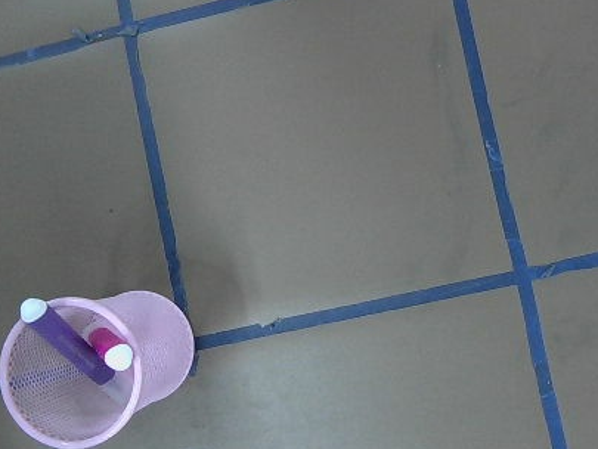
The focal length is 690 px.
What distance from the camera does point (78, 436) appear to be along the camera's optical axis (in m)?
0.437

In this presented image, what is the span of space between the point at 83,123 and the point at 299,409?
26.7 centimetres

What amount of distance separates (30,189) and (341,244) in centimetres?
24.1

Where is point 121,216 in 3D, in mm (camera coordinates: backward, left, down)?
(-529, 131, -6)

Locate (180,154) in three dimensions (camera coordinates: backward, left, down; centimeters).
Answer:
(-52.0, 8.7, -5.2)

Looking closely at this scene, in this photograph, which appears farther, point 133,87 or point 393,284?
point 133,87

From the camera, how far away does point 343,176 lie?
49.7cm

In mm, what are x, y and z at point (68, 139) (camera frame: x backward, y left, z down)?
(-537, 172, -64)

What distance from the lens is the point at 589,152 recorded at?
46.3cm

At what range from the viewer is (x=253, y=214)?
20.04 inches

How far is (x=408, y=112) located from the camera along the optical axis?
0.488 m

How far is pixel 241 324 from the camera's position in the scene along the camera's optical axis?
20.07 inches

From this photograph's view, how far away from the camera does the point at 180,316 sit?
510 millimetres

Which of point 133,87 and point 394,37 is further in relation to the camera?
point 133,87

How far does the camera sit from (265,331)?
0.506 m

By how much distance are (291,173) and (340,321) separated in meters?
0.113

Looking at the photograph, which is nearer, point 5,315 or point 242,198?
point 242,198

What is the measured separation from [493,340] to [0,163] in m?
0.392

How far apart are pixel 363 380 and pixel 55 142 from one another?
0.291 m

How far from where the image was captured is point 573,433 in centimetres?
46.3

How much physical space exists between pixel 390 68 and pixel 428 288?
16.1cm
